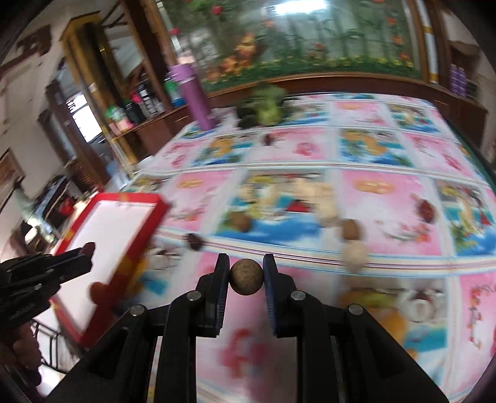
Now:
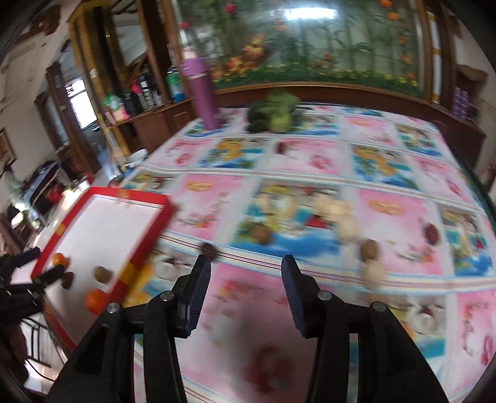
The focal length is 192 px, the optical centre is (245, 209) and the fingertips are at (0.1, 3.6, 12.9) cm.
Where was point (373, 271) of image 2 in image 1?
[357, 253]
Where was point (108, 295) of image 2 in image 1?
[106, 285]
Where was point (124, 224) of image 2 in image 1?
[123, 224]
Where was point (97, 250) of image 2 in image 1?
[100, 249]
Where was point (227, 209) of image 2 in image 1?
[213, 202]
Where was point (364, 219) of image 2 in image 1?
[349, 200]
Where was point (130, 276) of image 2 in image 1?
[127, 269]
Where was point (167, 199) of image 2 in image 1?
[159, 197]
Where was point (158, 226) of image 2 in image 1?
[152, 223]
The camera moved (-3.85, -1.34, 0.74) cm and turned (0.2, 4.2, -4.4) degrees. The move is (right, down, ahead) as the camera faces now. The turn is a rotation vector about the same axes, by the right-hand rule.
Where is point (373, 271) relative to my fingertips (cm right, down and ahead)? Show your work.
Same point in image 1: (357, 253)
Lens distortion: too large to triangulate
Depth ≈ 13.8 cm
Right of the camera ≈ 11.5 cm
Down from the camera ≈ 5.6 cm
From the fingertips = (right, down, depth) − fingertips = (11.5, 5.6, 13.8) − (0.1, 3.6, 12.9) = (11.4, 2.0, 0.9) cm
Between the fingers? no
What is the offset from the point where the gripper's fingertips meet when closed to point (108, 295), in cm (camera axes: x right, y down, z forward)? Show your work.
Same point in image 1: (106, 285)
Lens distortion: too large to triangulate
Depth ≈ 15.4 cm
Right of the camera ≈ -15.2 cm
Down from the camera ≈ 9.4 cm
From the fingertips = (right, down, depth) − fingertips = (-15.2, 9.4, 15.4) − (0.1, 3.6, 12.9) = (-15.3, 5.8, 2.5) cm
Between the fingers? no
